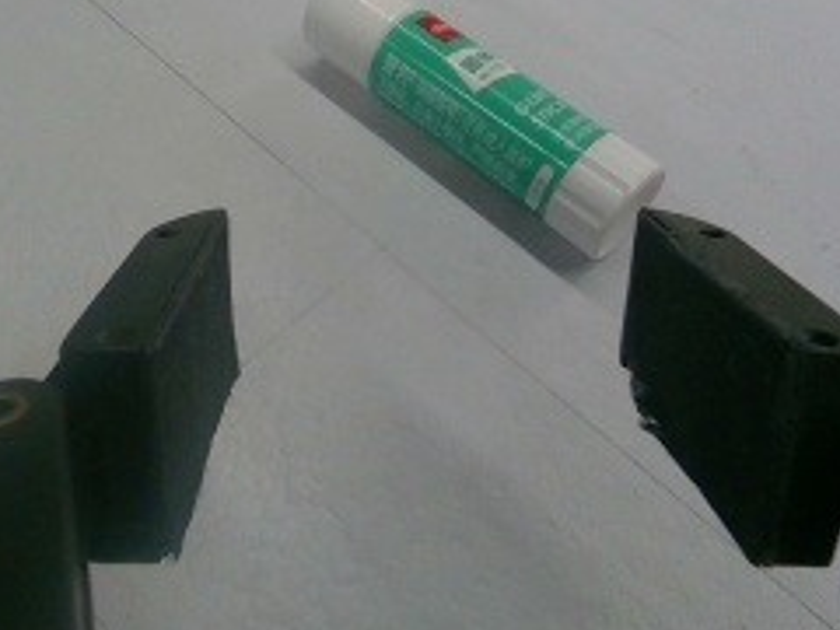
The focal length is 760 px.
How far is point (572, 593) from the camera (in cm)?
13.9
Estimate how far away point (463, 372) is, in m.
0.163
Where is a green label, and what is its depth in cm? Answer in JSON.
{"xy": [474, 103], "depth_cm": 17.4}
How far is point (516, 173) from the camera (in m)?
0.171
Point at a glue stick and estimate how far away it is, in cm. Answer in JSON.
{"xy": [558, 162], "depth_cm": 16.5}
